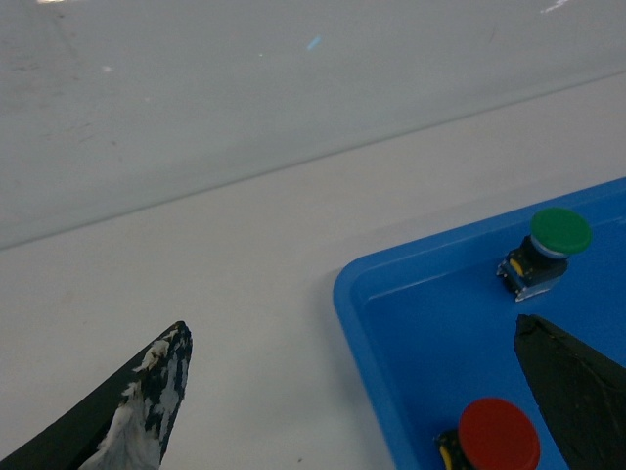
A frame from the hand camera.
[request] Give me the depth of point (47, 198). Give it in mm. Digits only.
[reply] 384
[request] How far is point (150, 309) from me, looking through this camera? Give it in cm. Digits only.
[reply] 33.3
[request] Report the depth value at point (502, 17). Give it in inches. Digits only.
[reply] 16.9
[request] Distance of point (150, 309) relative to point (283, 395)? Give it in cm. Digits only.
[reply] 13.8
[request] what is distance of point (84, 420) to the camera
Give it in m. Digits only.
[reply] 0.066
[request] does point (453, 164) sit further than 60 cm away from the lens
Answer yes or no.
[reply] no
